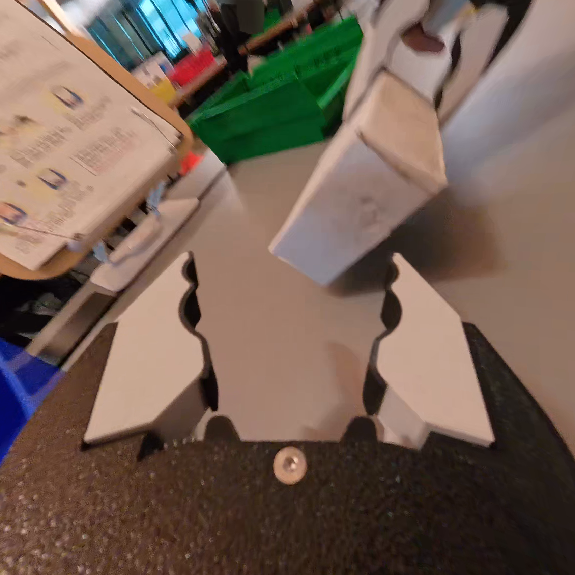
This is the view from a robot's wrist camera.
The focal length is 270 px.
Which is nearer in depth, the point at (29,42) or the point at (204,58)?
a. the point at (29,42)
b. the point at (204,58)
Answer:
a. the point at (29,42)
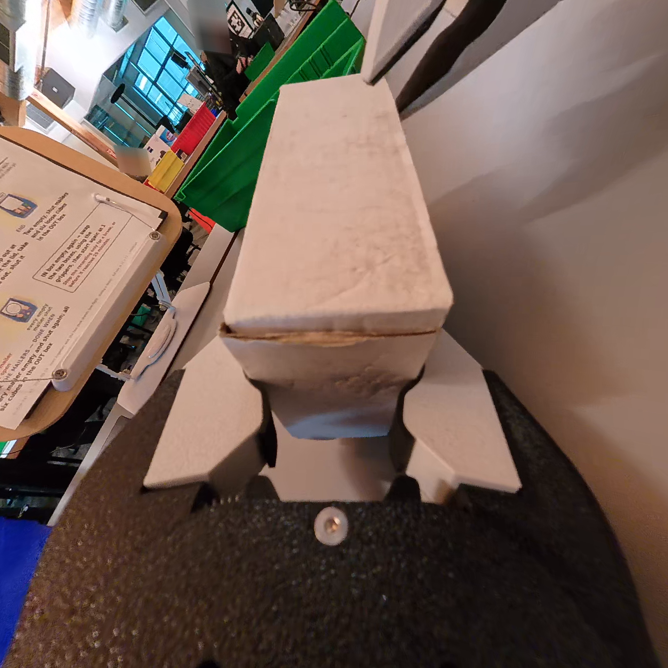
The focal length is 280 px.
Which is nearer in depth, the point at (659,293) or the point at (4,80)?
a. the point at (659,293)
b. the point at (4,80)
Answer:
a. the point at (659,293)
